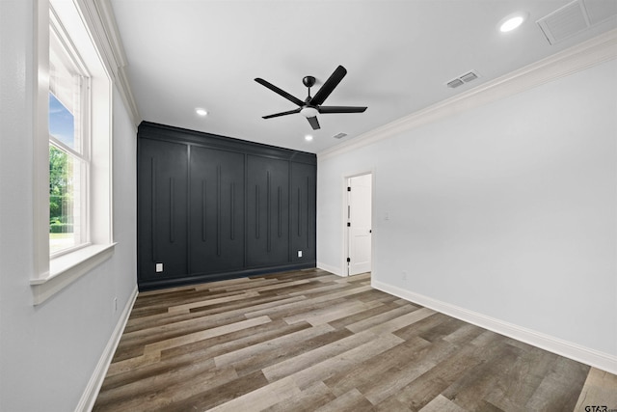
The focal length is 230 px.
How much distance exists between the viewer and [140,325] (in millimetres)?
2516

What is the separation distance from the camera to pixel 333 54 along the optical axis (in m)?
2.06

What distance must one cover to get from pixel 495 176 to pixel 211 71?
10.5 feet

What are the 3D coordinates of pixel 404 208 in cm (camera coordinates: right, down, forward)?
(144, 4, 344)

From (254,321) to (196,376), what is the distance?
0.92m

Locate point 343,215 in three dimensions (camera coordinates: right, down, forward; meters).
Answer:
(0.71, 0.19, 4.63)

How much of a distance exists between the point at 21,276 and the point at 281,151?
4.37 metres

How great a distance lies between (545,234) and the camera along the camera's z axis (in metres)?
2.18

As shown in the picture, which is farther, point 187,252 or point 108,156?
point 187,252

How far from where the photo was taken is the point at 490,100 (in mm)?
2553

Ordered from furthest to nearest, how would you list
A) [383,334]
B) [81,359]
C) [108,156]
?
1. [383,334]
2. [108,156]
3. [81,359]

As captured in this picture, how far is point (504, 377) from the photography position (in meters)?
1.78

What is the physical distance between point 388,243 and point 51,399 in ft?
11.8

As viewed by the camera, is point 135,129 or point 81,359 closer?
point 81,359

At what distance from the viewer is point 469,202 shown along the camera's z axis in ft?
8.95

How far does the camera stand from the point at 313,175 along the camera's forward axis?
5.38 meters

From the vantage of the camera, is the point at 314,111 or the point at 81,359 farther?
the point at 314,111

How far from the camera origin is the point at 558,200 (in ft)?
6.93

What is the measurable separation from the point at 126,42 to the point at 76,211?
145 centimetres

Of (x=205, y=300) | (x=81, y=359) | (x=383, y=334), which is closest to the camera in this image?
(x=81, y=359)

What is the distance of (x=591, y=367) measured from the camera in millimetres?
1892

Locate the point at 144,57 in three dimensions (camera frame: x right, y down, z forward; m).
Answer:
(-1.52, -1.38, 2.13)

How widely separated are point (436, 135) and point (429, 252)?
1568mm
